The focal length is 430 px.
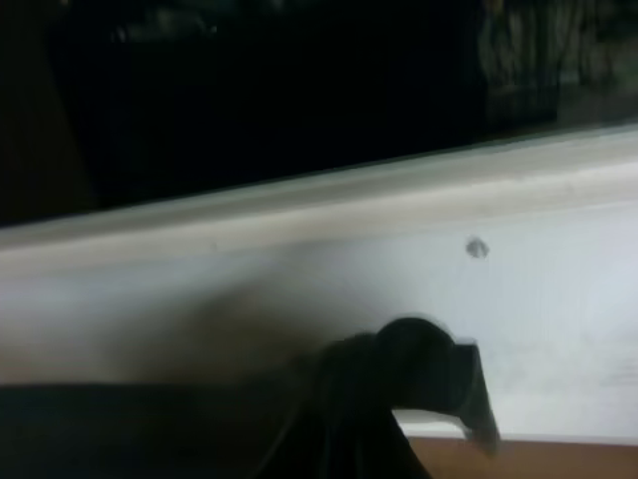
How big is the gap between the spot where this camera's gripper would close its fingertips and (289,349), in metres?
0.423

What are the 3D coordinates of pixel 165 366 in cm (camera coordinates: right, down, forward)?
(-20.8, 17.3, 59.7)

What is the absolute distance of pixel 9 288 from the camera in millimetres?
557

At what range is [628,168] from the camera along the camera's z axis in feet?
0.923

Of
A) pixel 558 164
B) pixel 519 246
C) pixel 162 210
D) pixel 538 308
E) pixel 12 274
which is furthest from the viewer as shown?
pixel 12 274

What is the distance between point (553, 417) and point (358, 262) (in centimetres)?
31.8

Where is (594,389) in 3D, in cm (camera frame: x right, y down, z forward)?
(29.4, 15.9, 44.2)

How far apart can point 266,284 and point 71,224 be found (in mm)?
240

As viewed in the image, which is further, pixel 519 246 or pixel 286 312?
pixel 286 312

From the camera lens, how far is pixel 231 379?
58.4cm

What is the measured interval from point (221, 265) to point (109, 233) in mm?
126

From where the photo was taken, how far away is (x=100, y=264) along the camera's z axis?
48.2 cm

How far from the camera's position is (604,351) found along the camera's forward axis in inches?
15.86

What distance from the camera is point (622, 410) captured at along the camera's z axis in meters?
0.455

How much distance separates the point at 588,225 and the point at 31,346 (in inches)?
28.63

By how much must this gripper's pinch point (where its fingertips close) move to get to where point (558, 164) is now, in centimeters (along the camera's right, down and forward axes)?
(16.6, -8.8, 20.2)

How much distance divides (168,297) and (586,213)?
420mm

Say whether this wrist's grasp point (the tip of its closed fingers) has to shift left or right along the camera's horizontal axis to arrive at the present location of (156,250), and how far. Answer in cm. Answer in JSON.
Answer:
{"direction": "left", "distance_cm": 17.0}

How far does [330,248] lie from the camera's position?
391mm

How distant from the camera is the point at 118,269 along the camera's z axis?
0.482 meters

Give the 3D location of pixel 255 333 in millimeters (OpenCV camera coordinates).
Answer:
(-71, 107, 497)

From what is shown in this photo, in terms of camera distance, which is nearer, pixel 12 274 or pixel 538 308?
pixel 538 308

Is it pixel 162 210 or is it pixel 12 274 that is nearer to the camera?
pixel 162 210

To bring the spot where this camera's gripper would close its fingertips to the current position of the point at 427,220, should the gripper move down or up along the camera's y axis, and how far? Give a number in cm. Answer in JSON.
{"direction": "up", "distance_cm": 5.0}

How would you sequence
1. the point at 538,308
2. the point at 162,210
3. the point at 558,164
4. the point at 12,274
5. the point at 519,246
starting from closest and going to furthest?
the point at 558,164
the point at 519,246
the point at 538,308
the point at 162,210
the point at 12,274

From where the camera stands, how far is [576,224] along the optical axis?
317 millimetres

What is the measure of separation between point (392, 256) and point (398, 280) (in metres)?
0.031
